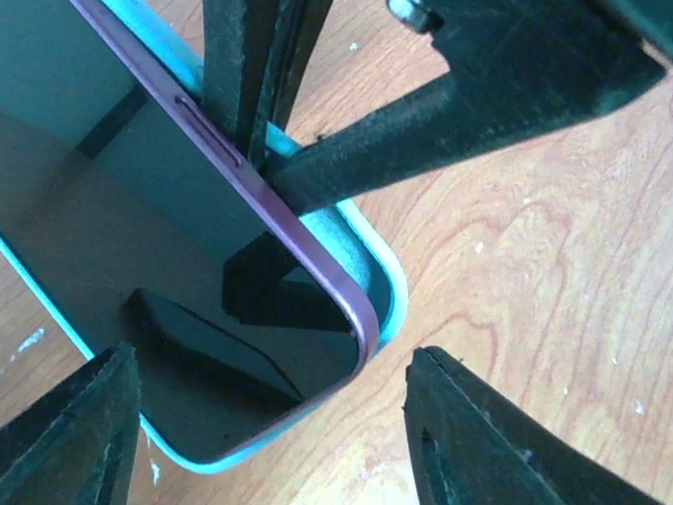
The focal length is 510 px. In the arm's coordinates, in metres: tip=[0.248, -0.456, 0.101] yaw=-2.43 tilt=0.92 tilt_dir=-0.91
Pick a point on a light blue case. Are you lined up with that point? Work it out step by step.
Light blue case: pixel (341, 227)
Going straight down, the gripper lands at: (271, 383)
Offset right in the picture ≈ 0.013 m
Offset up in the picture ≈ 0.027 m
Picture right, in the arm's axes = (cos(yaw), sin(yaw)) = (cos(-2.43), sin(-2.43)) = (-0.757, -0.653)
Picture up, in the arm's axes = (-sin(yaw), cos(yaw)) = (0.653, -0.757)
Move = offset right · picture right + offset up · picture up = 0.013 · (-0.757, -0.653) + 0.027 · (0.653, -0.757) = (0.008, -0.029) m
Goal = tip + move = (0.248, -0.456) + (0.008, -0.029) = (0.256, -0.485) m
Distance to move = √(0.008² + (-0.029)²) = 0.030 m
Lined up (within 0.02 m)? 0.030 ≥ 0.02, so no
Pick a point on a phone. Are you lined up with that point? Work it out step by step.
Phone: pixel (146, 231)
Going straight down, the gripper lands at: (271, 383)
Offset right in the picture ≈ -0.027 m
Offset up in the picture ≈ 0.030 m
Picture right, in the arm's axes = (cos(yaw), sin(yaw)) = (cos(-2.43), sin(-2.43)) = (-0.757, -0.653)
Picture up, in the arm's axes = (-sin(yaw), cos(yaw)) = (0.653, -0.757)
Move = offset right · picture right + offset up · picture up = -0.027 · (-0.757, -0.653) + 0.030 · (0.653, -0.757) = (0.040, -0.005) m
Goal = tip + move = (0.248, -0.456) + (0.040, -0.005) = (0.288, -0.461) m
Distance to move = √(0.040² + (-0.005)²) = 0.040 m
Lined up (within 0.02 m)? 0.040 ≥ 0.02, so no
